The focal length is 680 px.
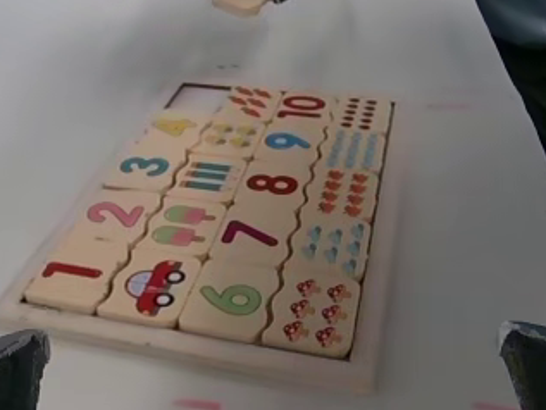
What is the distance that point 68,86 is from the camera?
0.371 meters

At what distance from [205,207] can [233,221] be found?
1.5cm

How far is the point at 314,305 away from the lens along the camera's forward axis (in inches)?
8.89

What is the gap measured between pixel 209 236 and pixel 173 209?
0.081ft

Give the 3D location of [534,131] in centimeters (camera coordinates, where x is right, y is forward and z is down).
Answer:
(12.4, 33.8, -3.4)

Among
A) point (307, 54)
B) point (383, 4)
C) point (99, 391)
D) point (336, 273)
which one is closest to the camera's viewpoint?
point (99, 391)

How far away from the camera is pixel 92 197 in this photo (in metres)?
0.278

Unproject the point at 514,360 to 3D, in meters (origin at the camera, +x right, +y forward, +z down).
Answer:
(0.035, 0.100, 0.023)

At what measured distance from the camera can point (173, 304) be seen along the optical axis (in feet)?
0.735

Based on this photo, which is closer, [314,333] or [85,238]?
[314,333]

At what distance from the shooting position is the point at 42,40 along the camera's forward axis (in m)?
0.427

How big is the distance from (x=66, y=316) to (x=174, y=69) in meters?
0.208

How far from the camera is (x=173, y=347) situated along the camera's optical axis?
21.0 cm

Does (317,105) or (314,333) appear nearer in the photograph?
(314,333)

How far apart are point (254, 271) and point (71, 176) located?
0.105m

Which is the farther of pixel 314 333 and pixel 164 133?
pixel 164 133

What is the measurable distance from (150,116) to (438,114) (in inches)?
5.66

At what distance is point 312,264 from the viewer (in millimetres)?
244

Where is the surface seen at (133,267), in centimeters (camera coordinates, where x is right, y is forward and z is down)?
(-5.0, 23.9, 2.3)

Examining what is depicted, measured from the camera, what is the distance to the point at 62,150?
12.33 inches

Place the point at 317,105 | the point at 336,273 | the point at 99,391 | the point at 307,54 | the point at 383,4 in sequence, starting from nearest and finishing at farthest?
the point at 99,391 < the point at 336,273 < the point at 317,105 < the point at 307,54 < the point at 383,4

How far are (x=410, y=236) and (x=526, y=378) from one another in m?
0.168

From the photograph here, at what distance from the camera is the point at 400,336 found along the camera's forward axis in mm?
219
